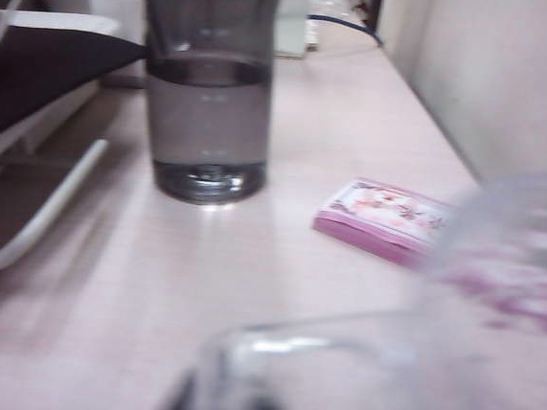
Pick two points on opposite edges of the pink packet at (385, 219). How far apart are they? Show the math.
Physical size: about 5.5 cm
Opposite edges: (332, 198), (429, 237)
Apparent size = sqrt((429 - 332)^2 + (237 - 198)^2) = 105 px
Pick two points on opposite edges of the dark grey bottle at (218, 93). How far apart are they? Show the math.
Physical size: about 6.5 cm
Opposite edges: (147, 93), (271, 93)
Apparent size = 271 - 147 = 124 px
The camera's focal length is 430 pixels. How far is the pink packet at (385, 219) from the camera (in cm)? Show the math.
Depth = focal length * physical size / apparent size = 430 * 5.5 / 105 = 22.5 cm
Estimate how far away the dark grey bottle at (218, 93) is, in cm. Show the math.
Depth = focal length * physical size / apparent size = 430 * 6.5 / 124 = 22.5 cm
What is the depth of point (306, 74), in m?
0.461
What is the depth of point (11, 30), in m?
0.276
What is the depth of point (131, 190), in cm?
25.5
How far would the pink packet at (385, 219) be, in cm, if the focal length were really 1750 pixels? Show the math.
Depth = focal length * physical size / apparent size = 1750 * 5.5 / 105 = 91.7 cm
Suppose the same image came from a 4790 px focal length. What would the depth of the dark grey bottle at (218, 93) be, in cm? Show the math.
Depth = focal length * physical size / apparent size = 4790 * 6.5 / 124 = 251.1 cm
